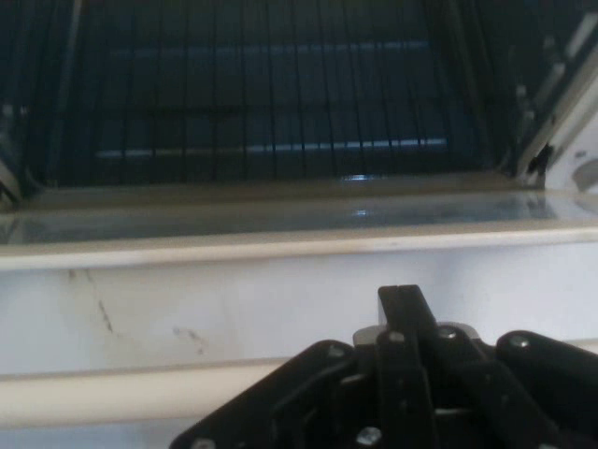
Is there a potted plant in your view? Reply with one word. No
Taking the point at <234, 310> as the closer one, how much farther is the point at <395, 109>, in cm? 7.2 cm.
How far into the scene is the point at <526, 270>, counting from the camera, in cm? I'd say 44.3 cm.
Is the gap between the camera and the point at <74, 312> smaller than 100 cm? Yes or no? Yes
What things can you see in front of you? I can see an open oven with a wire rack inside, a white front panel with dark stains, a cream-coloured bar and my black gripper.
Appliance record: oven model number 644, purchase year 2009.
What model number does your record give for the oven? The oven's model number is 644.
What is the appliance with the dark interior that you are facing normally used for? It is normally used for baking or roasting food.
